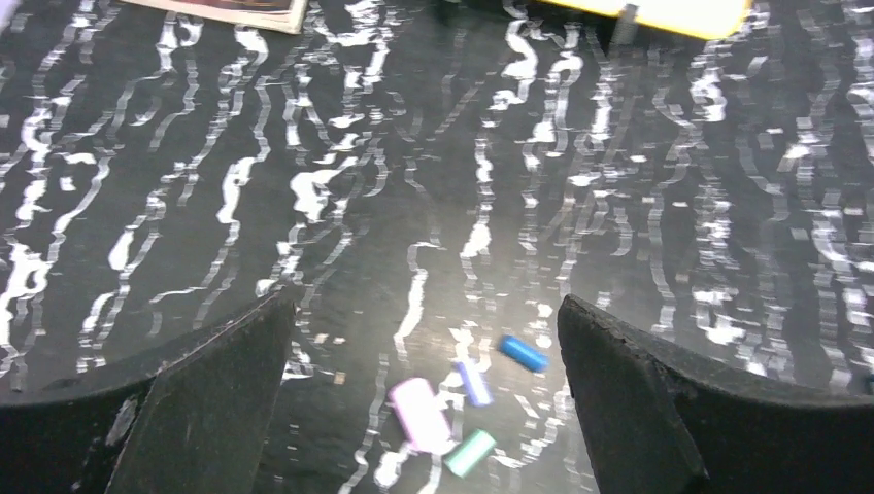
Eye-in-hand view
Prompt: How much space is there between your fingertips and the thick pink marker?
Response: 140 mm

